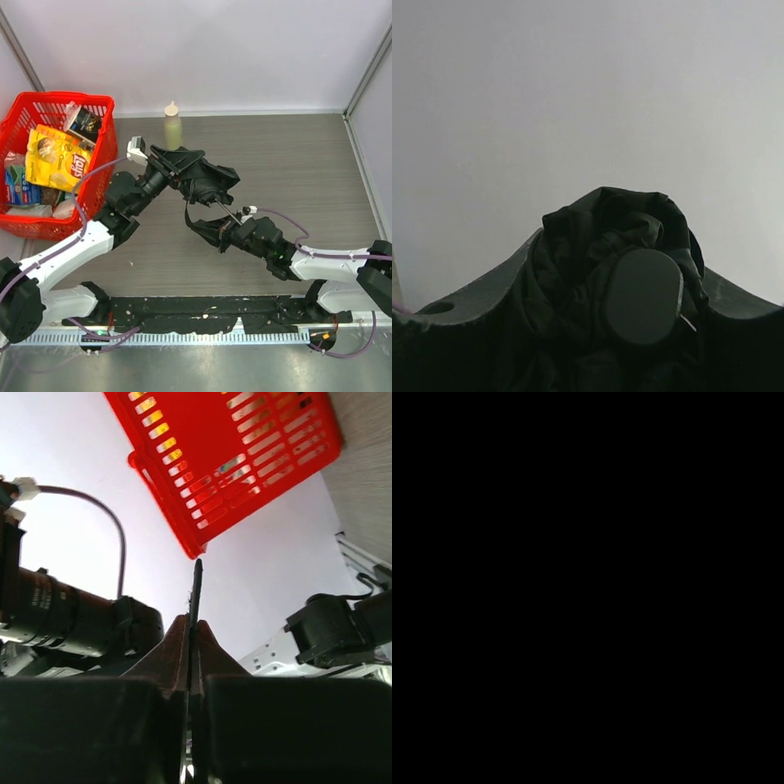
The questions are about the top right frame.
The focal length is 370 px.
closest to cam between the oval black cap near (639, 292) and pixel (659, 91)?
oval black cap near (639, 292)
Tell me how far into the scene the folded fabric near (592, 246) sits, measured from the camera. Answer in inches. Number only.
3.6
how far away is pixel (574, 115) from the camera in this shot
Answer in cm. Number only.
73.3
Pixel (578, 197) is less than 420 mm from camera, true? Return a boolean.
False
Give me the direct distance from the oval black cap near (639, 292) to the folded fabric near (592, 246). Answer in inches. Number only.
0.8
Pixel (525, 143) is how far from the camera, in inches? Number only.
28.9
